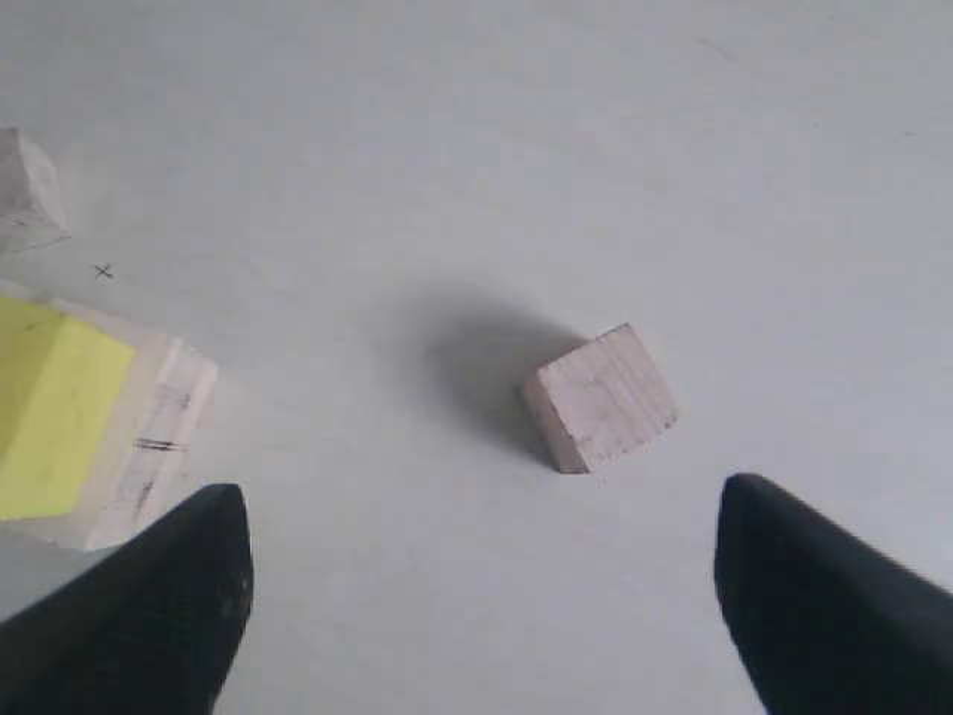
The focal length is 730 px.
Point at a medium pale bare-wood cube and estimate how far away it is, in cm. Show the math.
Location: (600, 401)
Endpoints: (572, 352), (626, 452)
Size in the image = sqrt((626 - 572)**2 + (452 - 352)**2) = 114 px
Actual size ~ 4.8 cm
Distance = focal length * actual size / size in the image = 730 * 4.8 / 114 = 30.7 cm
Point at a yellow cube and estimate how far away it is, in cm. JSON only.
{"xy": [61, 365], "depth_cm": 21.3}
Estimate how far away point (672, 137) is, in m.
0.41
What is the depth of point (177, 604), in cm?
9.4
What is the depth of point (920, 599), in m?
0.08
